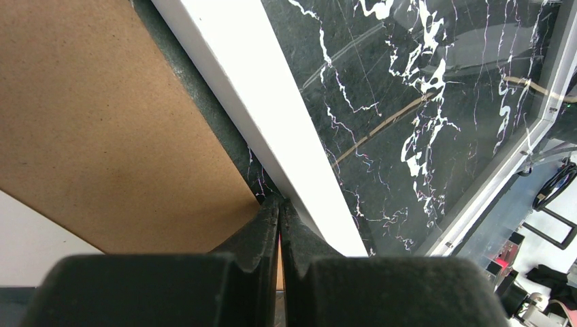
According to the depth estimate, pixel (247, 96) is 3.5 inches from the camera.
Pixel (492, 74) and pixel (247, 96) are 10.2 inches apart.
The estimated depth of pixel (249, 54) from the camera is 3.4 inches.
